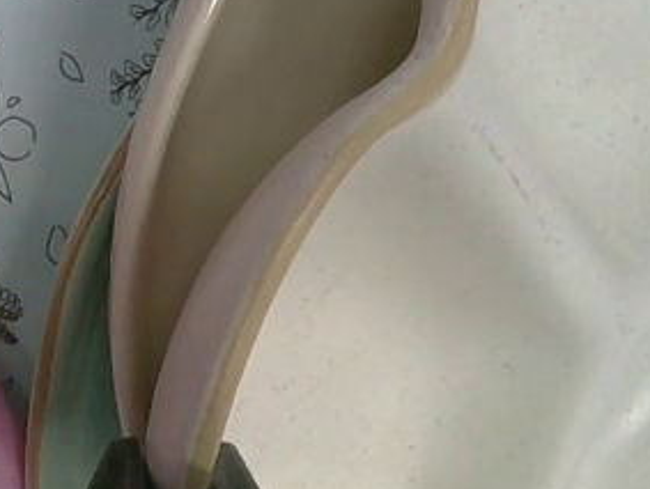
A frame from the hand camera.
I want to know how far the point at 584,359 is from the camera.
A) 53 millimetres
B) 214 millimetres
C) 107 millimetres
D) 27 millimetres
B

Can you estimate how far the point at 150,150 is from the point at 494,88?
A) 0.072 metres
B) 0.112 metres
A

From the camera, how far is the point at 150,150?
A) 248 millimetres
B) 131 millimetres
B

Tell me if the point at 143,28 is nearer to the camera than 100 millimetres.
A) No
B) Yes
A

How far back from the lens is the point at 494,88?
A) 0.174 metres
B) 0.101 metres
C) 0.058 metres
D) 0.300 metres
A

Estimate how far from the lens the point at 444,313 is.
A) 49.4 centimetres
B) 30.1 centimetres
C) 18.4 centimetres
C

